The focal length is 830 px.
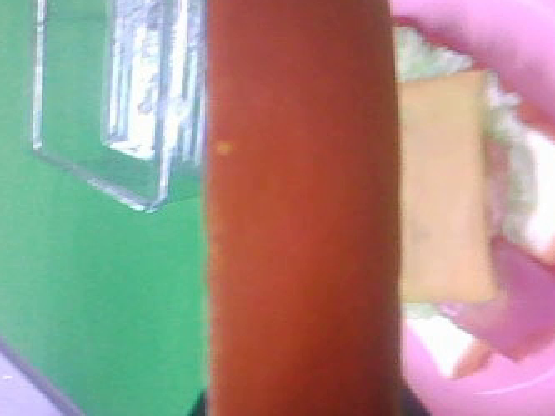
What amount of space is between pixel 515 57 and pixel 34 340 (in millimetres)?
459

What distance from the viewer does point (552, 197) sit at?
0.292m

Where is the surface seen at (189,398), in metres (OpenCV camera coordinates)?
(-0.054, 0.117, 0.507)

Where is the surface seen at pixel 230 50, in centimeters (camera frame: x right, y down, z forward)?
(-0.4, -1.4, 7.3)

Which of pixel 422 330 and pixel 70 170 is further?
pixel 70 170

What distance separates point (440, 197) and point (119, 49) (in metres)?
0.273

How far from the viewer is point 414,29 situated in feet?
1.072

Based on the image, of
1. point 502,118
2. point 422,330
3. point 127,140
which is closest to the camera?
point 502,118

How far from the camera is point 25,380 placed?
1174mm

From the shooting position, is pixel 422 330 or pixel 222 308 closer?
pixel 222 308

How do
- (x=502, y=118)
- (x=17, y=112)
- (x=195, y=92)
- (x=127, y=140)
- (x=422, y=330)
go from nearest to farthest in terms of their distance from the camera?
(x=502, y=118) < (x=422, y=330) < (x=195, y=92) < (x=127, y=140) < (x=17, y=112)

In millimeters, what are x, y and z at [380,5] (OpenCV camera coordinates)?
(10, -19, 77)

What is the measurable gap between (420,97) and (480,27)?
1.52 inches

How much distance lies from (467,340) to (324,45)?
0.269 meters

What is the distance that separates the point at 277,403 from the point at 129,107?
45.5cm

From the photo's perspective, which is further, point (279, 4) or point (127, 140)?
point (127, 140)

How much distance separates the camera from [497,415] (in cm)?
32.4

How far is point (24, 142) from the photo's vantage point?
0.620 m

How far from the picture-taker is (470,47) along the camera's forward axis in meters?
0.331

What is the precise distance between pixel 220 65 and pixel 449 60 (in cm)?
25.5

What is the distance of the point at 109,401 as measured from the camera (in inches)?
22.62

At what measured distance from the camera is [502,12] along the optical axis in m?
0.321

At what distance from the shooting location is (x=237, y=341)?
0.075m
